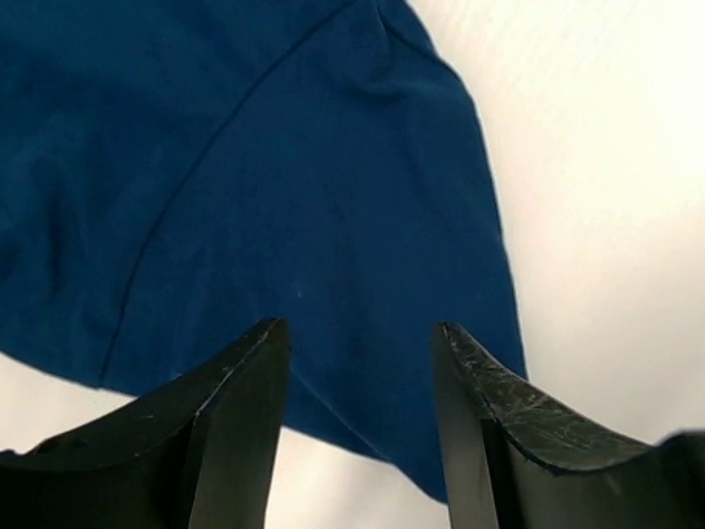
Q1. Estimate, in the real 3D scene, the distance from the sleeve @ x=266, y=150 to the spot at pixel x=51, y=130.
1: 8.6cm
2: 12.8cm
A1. 1

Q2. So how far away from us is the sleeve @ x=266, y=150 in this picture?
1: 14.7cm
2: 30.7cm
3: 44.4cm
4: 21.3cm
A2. 4

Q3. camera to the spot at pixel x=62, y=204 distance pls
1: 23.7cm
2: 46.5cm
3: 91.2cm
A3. 1

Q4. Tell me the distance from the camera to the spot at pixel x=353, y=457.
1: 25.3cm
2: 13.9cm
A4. 1

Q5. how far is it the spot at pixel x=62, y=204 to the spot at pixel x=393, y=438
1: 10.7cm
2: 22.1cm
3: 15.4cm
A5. 3

